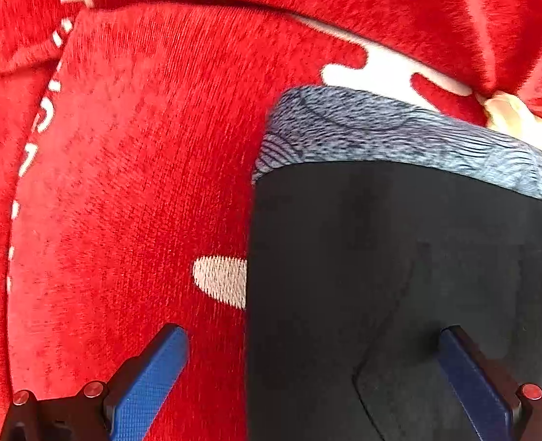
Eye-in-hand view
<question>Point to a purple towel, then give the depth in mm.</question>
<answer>purple towel not visible</answer>
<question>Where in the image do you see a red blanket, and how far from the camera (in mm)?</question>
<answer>[124, 180], 161 millimeters</answer>
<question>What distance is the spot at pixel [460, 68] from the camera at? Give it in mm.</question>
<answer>approx. 175 millimeters</answer>
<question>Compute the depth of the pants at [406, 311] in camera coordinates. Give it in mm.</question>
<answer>approx. 99 millimeters</answer>
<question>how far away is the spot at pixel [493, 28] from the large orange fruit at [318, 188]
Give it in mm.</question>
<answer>not in this picture</answer>
